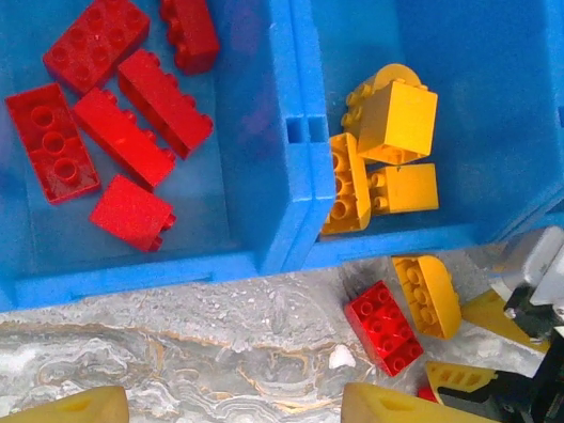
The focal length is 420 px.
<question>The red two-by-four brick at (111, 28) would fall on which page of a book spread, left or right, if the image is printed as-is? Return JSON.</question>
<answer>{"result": "left"}</answer>
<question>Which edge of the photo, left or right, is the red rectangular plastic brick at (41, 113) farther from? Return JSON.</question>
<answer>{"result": "right"}</answer>
